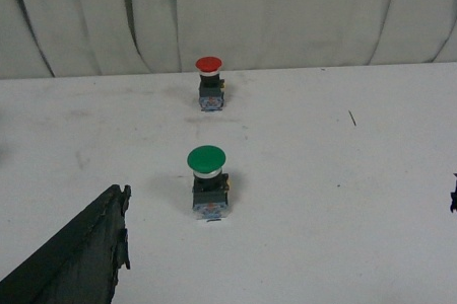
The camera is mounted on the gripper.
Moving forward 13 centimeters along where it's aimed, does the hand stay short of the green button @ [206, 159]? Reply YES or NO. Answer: YES.
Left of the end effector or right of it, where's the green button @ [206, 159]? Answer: Left.
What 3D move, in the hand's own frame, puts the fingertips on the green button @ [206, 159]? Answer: Left by 4.4 centimeters; down by 18.5 centimeters; forward by 24.0 centimeters.
